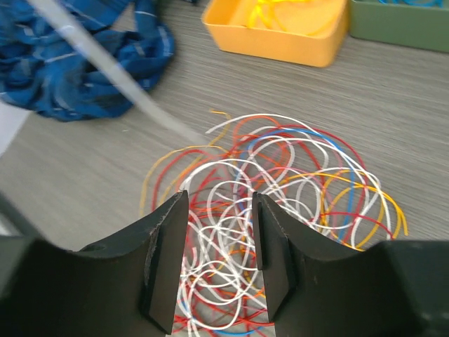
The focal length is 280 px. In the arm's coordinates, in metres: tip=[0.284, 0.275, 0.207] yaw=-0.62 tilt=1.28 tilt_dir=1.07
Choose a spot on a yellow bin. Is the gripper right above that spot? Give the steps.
Yellow bin: pixel (307, 36)
Spot straight below the gripper: (283, 241)
Error right in the picture ≈ 0.056 m
Error up in the picture ≈ 0.217 m
Picture right, in the arm's axes = (cos(yaw), sin(yaw)) = (cos(-0.62), sin(-0.62)) = (0.814, -0.581)
Picture up, in the arm's axes = (-sin(yaw), cos(yaw)) = (0.581, 0.814)
Move = error right × picture right + error up × picture up = 0.056 × (0.814, -0.581) + 0.217 × (0.581, 0.814) = (0.172, 0.144) m
New position = tip + move = (0.284, 0.275) + (0.172, 0.144) = (0.456, 0.419) m
Length of the move = √(0.172² + 0.144²) = 0.224 m
Lined up (within 0.02 m)? 0.224 ≥ 0.02, so no
